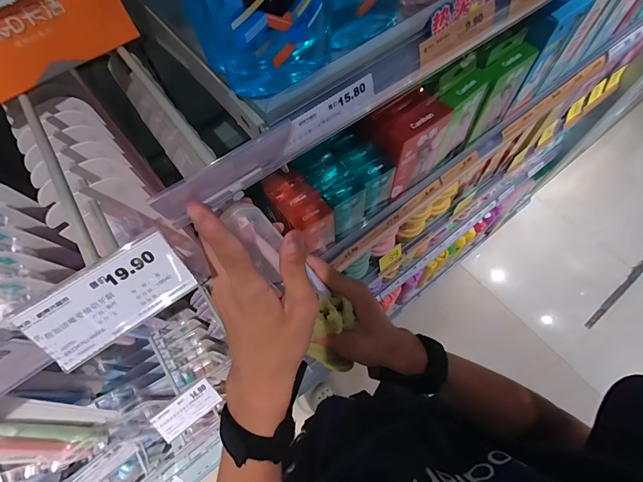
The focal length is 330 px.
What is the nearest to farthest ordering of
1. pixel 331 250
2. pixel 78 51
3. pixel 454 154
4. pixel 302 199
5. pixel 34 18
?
pixel 34 18, pixel 78 51, pixel 302 199, pixel 331 250, pixel 454 154

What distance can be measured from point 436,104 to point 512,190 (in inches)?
41.56

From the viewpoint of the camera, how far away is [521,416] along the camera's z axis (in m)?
0.349

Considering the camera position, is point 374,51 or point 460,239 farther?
point 460,239

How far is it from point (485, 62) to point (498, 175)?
1.769 feet

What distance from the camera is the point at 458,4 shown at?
0.264m

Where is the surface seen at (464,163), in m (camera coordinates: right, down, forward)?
(0.251, -0.136, 0.580)

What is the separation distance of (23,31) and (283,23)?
0.663ft

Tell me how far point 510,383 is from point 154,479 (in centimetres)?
97.5

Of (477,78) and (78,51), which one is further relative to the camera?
(477,78)

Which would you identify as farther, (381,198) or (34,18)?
(381,198)

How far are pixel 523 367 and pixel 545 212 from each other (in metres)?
0.824

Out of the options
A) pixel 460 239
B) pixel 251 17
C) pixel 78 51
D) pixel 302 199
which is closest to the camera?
pixel 251 17

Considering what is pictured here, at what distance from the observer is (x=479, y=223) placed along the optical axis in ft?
4.234

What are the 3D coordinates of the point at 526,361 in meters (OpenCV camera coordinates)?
(0.935, 0.552, 1.513)

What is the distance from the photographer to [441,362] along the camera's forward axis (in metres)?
0.369

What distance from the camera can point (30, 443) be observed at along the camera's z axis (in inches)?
11.74

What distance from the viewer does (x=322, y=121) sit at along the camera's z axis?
25.0cm

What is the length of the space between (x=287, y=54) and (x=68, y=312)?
195 millimetres

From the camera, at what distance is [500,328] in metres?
1.561

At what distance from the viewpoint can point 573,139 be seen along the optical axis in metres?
1.317

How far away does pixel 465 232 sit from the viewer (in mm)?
1232

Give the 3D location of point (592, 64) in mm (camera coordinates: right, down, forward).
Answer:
(555, -361, 677)
